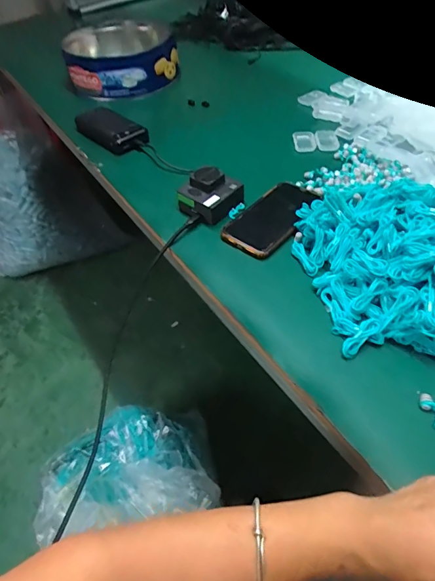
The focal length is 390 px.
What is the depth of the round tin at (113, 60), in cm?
89.8
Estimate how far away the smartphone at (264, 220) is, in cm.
56.2
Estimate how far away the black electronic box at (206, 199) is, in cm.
58.0
